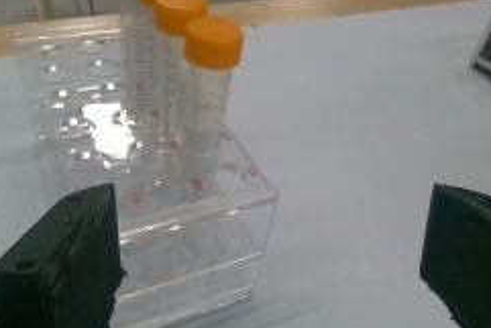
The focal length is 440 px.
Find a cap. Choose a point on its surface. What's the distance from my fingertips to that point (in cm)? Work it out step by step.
Where the fingertips would meet: at (263, 235), depth ≈ 11.4 cm
Cap: at (214, 35), depth ≈ 15.4 cm
Forward = object depth − fingertip depth = 15.4 − 11.4 = 4.0 cm
Right of the fingertips ≈ -1.3 cm
Down from the fingertips ≈ -6.7 cm
Straight-line distance = √(forward² + right² + down²) = √(4.0² + (-1.3)² + (-6.7)²) = 7.9 cm
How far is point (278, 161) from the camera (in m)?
0.30
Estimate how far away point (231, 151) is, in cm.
19.1
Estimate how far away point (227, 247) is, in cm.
19.2
